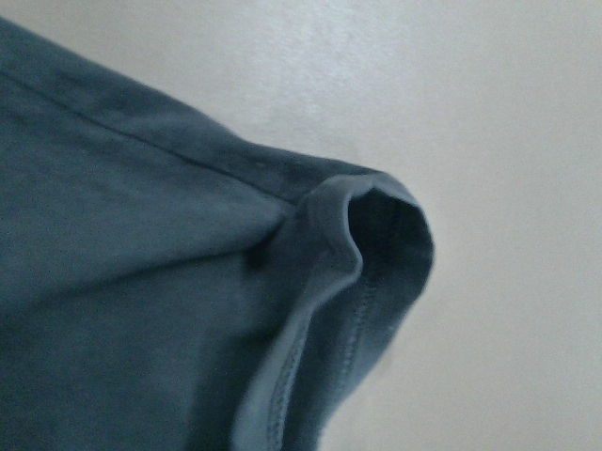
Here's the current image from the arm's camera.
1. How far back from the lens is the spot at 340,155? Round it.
17 cm
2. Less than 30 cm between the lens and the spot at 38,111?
Yes
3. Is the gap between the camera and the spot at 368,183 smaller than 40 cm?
Yes
